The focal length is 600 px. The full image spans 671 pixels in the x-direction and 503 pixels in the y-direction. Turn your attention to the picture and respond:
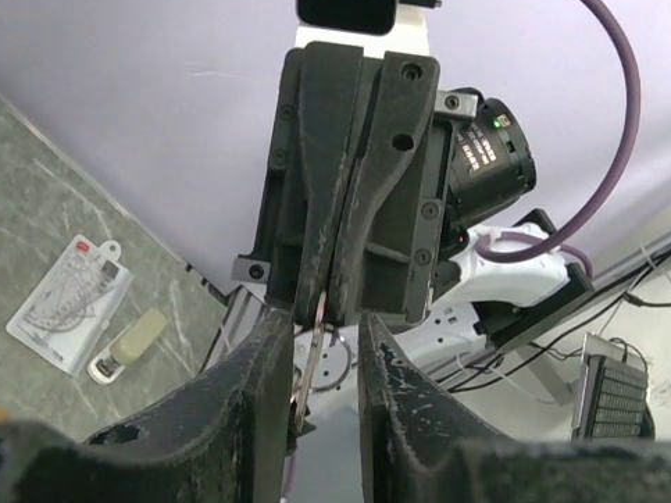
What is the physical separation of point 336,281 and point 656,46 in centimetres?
73.5

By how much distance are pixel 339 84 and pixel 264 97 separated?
567mm

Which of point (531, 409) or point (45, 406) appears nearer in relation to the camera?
point (45, 406)

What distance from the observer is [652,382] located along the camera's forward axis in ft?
3.788

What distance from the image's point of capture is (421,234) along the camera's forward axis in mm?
229

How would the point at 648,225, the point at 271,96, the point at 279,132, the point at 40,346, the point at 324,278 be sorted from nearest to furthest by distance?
1. the point at 324,278
2. the point at 279,132
3. the point at 40,346
4. the point at 271,96
5. the point at 648,225

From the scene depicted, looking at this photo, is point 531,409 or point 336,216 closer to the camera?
point 336,216

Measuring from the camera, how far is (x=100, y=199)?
2.555ft

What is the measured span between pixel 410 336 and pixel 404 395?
1.640 feet

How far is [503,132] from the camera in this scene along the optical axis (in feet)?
1.010

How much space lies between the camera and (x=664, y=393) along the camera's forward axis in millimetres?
1170

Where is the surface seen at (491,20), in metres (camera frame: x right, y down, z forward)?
(0.187, -0.278, 0.713)

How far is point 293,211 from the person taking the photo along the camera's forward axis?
224mm

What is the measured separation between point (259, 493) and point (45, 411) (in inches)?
21.15

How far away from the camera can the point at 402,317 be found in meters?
0.222

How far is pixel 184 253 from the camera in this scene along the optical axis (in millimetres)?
888

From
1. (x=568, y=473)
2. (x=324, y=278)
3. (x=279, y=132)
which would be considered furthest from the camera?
(x=279, y=132)

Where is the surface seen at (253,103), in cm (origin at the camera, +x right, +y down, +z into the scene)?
(-10.3, -18.8, 76.5)

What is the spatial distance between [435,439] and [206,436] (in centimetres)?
2.8

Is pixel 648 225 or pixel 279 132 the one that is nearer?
pixel 279 132

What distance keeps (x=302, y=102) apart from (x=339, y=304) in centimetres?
8.4

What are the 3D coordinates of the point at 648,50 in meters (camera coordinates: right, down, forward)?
(0.388, -0.249, 0.728)

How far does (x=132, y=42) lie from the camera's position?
0.744m
